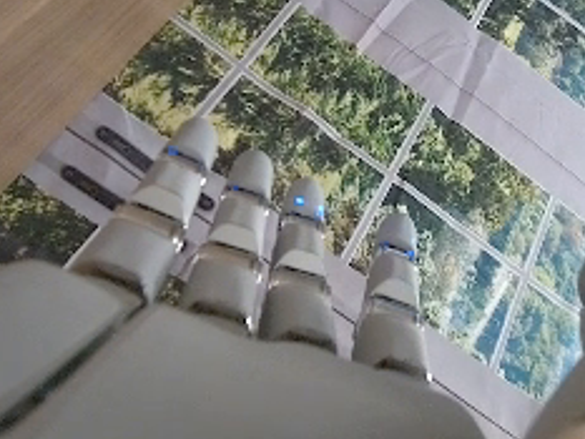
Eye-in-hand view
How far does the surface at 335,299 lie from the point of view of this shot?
22.3 in
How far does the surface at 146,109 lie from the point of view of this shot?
23.1 in
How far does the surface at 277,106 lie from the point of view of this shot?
24.4 in
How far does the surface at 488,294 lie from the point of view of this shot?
24.0 in
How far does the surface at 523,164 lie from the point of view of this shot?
26.6 in
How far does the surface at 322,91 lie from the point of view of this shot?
25.2 in
